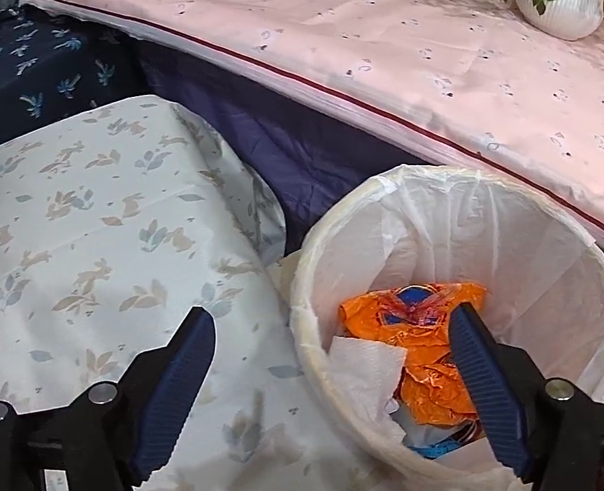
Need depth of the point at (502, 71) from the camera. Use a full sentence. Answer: In camera coordinates, the point at (502, 71) has a depth of 15.7 in.
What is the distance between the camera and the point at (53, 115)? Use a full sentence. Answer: Seen from the camera, the point at (53, 115) lies at a depth of 23.8 in.
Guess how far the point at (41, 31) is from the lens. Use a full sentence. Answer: The distance between the lens and the point at (41, 31) is 24.2 in.
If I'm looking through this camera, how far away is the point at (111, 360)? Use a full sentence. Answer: The camera is separated from the point at (111, 360) by 8.8 in.
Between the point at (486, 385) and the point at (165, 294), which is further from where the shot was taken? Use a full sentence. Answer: Of the point at (165, 294) and the point at (486, 385), the more distant from the viewpoint is the point at (165, 294).
